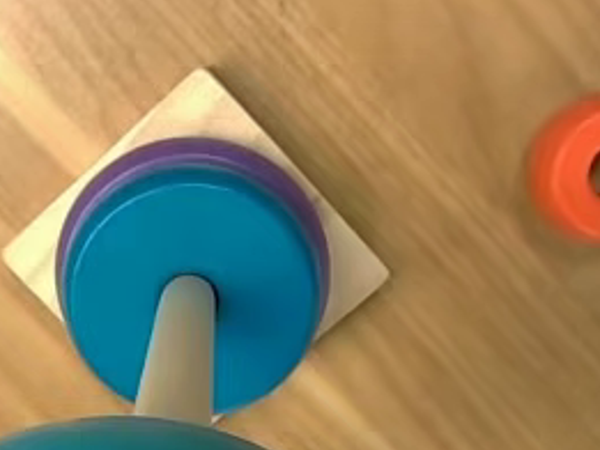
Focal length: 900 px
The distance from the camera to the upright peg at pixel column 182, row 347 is 177mm.
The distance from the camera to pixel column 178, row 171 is 226mm.
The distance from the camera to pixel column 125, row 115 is 274mm.
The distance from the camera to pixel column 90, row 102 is 272mm.
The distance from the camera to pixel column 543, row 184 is 276mm.
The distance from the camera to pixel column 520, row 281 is 298mm.
